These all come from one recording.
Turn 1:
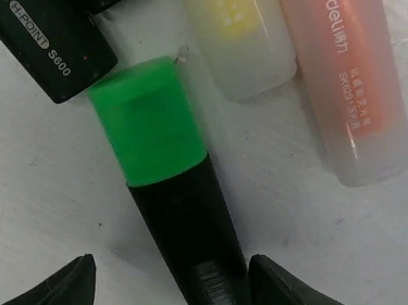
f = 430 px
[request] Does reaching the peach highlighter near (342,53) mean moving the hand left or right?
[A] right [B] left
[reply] [A]
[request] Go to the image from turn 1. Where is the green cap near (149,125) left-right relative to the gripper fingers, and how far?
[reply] 0.6 cm to the left
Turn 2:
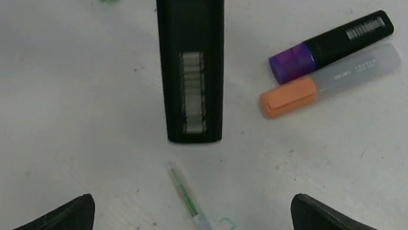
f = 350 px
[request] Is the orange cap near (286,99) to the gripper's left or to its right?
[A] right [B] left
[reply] [A]
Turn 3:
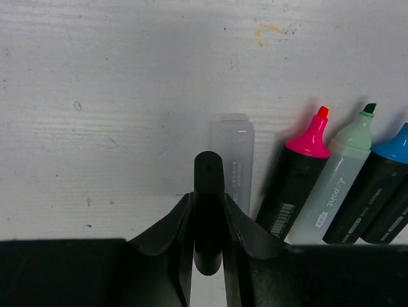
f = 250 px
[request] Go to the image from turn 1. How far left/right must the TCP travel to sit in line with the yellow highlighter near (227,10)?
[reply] 1.4 cm to the right
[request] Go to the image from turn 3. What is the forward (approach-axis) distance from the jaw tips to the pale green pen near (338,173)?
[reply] 0.7 cm
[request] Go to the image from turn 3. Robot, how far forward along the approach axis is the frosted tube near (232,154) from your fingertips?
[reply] 1.9 cm
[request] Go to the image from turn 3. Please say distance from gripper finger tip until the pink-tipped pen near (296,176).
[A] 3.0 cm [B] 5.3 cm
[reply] [B]
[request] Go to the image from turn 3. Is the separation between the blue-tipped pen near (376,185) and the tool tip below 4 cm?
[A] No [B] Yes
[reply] [A]
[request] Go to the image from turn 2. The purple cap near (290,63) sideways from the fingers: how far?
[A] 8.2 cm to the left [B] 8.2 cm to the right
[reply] [B]
